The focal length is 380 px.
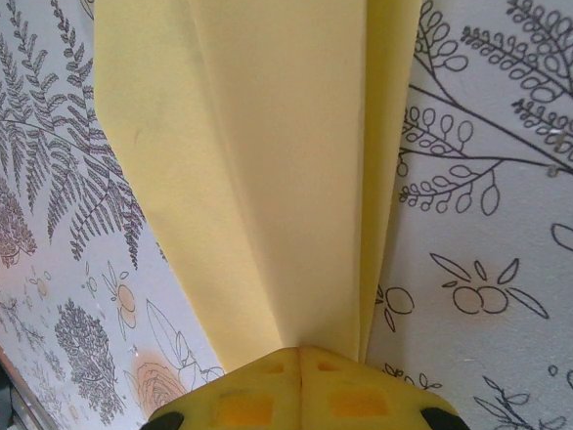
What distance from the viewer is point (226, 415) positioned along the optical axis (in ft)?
0.219

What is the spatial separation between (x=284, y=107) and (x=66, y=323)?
167 millimetres

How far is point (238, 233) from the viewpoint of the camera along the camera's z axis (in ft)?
0.311

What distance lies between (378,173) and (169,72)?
2.42 inches

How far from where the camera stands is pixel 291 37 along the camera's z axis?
0.236 ft

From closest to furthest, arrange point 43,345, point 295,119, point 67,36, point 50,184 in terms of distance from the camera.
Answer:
point 295,119 < point 67,36 < point 50,184 < point 43,345

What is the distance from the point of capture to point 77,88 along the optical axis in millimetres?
128

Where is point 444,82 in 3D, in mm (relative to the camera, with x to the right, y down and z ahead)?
(25, -21, 60)

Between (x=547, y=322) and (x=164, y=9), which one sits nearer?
(x=547, y=322)

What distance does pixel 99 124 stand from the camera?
0.125 m

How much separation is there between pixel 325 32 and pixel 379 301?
52 mm

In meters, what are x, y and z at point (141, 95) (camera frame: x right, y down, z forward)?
(-0.040, -0.033, 0.106)

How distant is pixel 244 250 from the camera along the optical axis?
0.095 metres

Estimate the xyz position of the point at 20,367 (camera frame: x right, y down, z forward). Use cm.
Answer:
(-17.6, 10.1, 25.3)

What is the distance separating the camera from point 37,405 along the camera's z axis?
0.247 meters

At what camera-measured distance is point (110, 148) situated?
0.408 feet

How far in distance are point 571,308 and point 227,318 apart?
0.079m

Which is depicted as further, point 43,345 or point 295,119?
point 43,345

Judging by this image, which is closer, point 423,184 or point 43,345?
point 423,184

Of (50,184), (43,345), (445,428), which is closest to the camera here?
(445,428)

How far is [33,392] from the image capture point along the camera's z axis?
245mm
